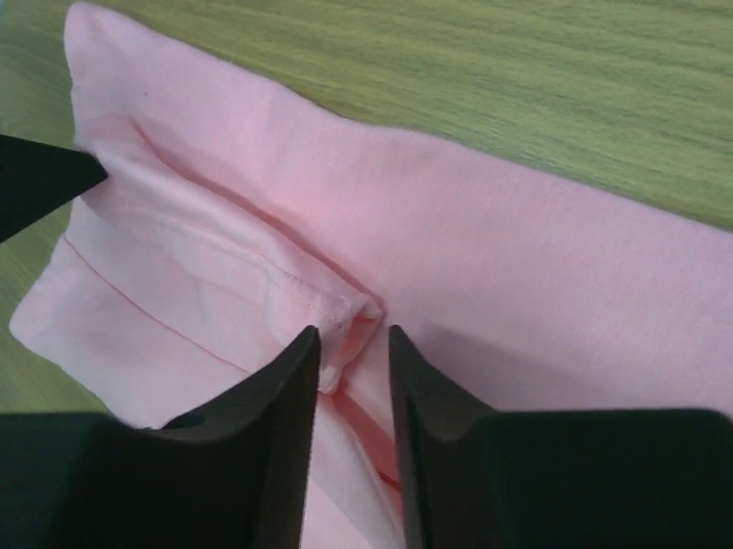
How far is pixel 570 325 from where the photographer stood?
137mm

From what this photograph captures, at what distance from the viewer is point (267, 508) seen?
7.3 centimetres

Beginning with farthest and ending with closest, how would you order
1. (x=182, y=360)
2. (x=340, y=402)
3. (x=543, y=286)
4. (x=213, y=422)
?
1. (x=182, y=360)
2. (x=340, y=402)
3. (x=543, y=286)
4. (x=213, y=422)

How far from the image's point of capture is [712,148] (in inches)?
4.59

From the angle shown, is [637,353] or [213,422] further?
[637,353]

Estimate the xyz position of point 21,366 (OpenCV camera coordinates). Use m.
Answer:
(-0.264, 0.068, 0.340)

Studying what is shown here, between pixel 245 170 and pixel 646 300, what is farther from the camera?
pixel 245 170

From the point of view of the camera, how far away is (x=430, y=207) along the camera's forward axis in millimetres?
159

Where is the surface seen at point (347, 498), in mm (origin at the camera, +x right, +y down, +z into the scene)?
(-8, 83, 170)

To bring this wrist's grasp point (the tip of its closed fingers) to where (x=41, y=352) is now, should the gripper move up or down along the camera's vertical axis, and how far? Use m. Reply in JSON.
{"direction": "down", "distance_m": 0.029}

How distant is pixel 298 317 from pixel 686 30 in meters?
0.146

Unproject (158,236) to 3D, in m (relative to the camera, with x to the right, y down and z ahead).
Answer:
(-0.106, -0.021, 0.226)

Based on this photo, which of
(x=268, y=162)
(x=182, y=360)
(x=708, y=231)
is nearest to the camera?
(x=708, y=231)

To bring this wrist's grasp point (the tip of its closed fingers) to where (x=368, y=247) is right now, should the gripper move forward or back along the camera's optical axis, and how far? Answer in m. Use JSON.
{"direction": "forward", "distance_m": 0.024}

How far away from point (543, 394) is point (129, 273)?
0.713ft

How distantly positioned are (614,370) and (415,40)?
5.02 inches

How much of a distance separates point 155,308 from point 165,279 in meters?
0.019

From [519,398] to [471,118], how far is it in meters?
0.094

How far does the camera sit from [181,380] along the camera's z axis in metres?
0.228

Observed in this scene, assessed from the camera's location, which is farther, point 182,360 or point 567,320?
point 182,360

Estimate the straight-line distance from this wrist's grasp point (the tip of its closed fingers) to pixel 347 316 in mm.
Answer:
14

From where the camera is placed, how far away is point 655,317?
4.91 inches

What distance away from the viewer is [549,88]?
0.137m

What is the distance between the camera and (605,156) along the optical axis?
0.425 ft

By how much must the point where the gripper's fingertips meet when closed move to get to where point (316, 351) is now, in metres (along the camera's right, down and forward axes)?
(-0.010, 0.002, -0.017)

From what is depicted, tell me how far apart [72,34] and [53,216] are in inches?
4.65

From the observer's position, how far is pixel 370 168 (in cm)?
17.1
